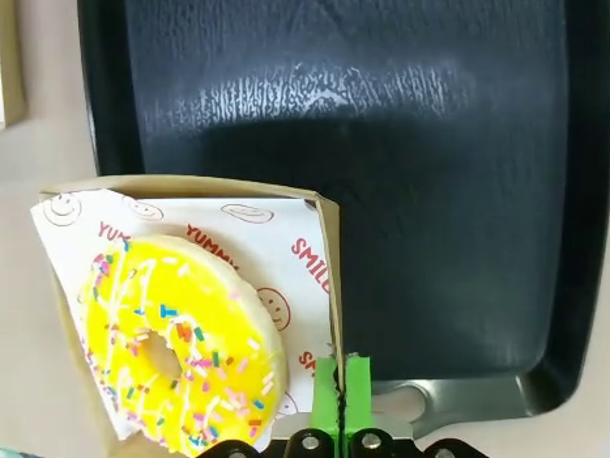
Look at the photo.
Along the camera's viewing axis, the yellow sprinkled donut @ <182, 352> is 161 mm out.
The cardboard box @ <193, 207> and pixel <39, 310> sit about 266 mm from each other.
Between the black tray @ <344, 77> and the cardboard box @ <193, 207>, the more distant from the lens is the black tray.
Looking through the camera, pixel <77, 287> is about 177 mm away.
